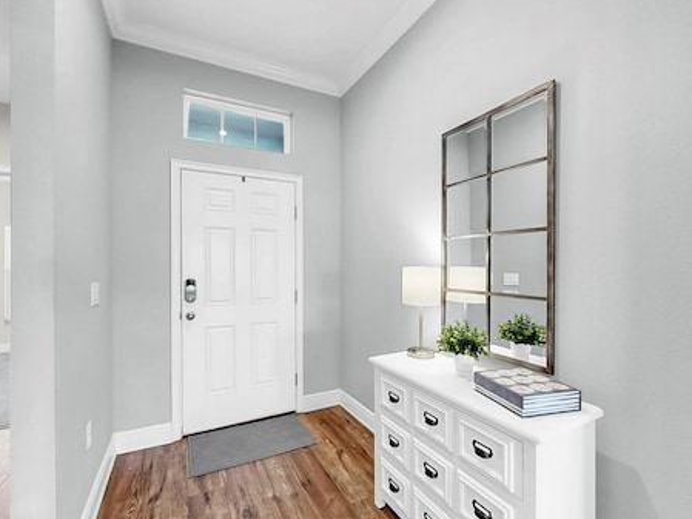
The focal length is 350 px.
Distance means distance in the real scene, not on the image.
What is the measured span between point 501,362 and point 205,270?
6.86ft

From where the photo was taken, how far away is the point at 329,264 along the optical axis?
10.3 ft

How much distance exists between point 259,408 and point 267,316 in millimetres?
748

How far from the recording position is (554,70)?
1.48 metres

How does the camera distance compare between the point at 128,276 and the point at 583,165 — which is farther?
the point at 128,276

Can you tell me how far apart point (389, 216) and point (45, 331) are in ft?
6.55

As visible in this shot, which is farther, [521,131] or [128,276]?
[128,276]

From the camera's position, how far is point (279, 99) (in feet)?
9.68

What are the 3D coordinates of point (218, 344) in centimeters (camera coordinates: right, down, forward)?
(-100, 66, 269)

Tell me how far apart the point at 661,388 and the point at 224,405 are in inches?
102

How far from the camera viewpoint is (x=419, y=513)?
1.55 meters

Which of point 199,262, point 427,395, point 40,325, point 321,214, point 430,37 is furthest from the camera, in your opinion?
point 321,214

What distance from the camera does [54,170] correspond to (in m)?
1.23

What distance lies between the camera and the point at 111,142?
2.34 meters

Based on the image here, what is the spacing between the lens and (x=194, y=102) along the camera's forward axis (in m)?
2.73

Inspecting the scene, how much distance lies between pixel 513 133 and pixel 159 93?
2365mm

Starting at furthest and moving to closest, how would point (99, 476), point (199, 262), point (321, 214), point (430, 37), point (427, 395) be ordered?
point (321, 214) → point (199, 262) → point (430, 37) → point (99, 476) → point (427, 395)

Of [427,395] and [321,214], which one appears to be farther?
[321,214]

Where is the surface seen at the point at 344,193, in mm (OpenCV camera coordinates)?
(-24, -582, 3133)

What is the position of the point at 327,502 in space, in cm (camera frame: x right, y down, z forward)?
(-10, 131, 187)

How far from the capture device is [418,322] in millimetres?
2262

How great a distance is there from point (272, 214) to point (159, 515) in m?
2.06

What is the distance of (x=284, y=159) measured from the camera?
9.68 ft
